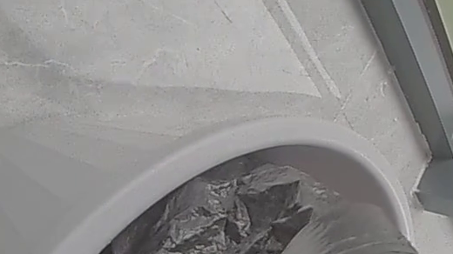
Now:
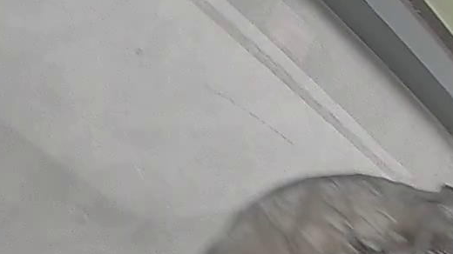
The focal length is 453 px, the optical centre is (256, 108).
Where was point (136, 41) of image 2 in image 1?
out of view
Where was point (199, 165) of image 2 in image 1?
[128, 18]
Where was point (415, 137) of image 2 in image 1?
[354, 55]
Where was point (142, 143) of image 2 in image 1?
out of view
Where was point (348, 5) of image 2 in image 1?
out of view
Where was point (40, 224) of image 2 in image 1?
out of view
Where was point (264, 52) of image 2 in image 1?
out of view
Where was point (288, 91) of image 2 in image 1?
out of view
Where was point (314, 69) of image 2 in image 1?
out of view
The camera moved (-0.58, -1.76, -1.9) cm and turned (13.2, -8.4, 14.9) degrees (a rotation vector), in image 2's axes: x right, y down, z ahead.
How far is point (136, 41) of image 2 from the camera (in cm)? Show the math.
Match in image 1: out of view, so can't triangulate
Depth ≈ 39.0 cm
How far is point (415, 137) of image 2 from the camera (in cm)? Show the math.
Match in image 1: (354, 55)
Lens distortion: too large to triangulate
Depth ≈ 58.3 cm
